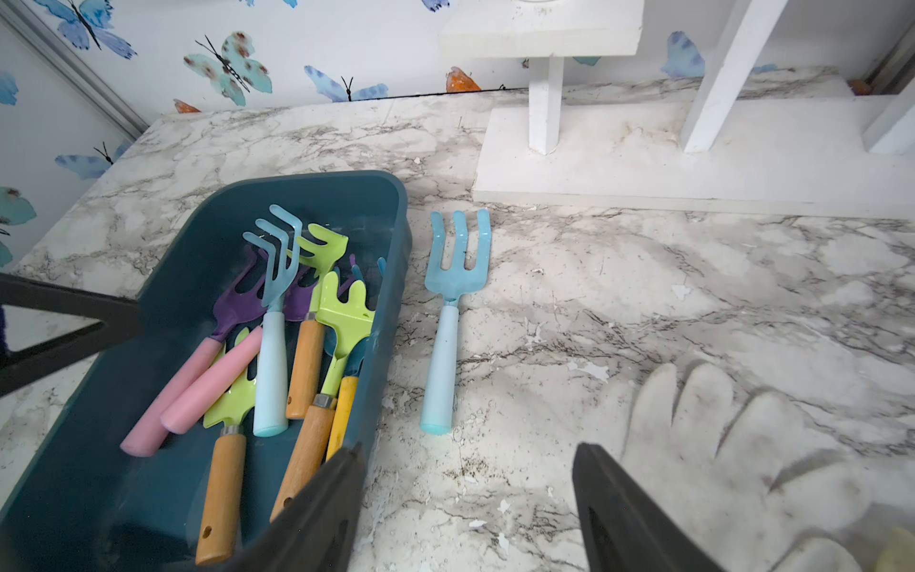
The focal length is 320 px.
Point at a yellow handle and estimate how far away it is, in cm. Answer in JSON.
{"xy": [224, 487], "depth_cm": 24.1}
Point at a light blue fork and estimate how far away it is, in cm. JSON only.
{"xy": [455, 280], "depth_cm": 32.2}
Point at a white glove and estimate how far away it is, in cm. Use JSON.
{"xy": [745, 519], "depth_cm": 19.8}
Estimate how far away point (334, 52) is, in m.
0.498
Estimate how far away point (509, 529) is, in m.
0.224
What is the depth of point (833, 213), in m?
0.294
